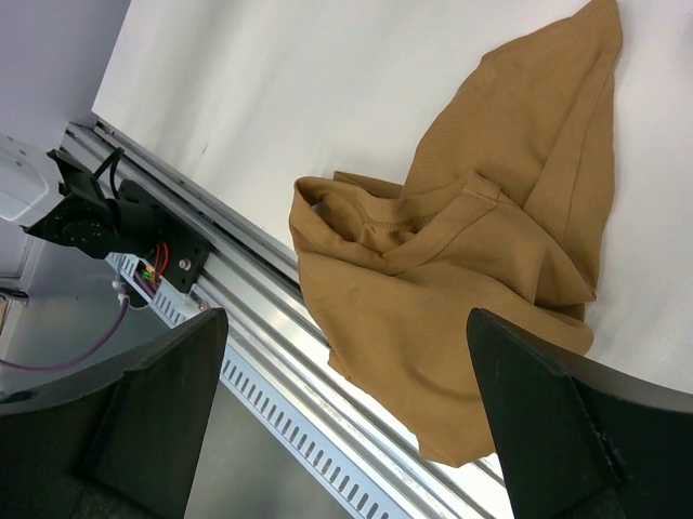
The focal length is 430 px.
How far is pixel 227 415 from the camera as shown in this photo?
454 mm

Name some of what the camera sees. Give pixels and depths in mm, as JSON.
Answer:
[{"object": "metal base track", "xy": [271, 324], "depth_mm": 434}, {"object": "counter", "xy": [271, 97], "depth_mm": 459}]

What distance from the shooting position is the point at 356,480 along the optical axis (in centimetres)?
37.1

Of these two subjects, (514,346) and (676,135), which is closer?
(514,346)

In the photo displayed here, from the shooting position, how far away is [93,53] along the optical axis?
25.69 inches

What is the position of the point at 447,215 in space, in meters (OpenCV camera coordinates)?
(0.072, -0.036, 0.317)

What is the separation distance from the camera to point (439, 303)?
0.948 ft

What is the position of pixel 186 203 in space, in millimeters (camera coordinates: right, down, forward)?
(-206, -76, 530)

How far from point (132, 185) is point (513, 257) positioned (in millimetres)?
495

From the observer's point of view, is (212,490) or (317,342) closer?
(317,342)

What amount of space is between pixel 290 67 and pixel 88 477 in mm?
449

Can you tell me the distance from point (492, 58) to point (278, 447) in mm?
397

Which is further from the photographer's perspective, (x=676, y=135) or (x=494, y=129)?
(x=494, y=129)

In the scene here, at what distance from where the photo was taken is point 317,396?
398 mm

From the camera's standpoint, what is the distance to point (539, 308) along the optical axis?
0.858ft

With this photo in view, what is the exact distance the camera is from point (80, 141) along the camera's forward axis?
2.174 feet

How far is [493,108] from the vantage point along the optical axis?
0.326m

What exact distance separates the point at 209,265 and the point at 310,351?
16.9cm
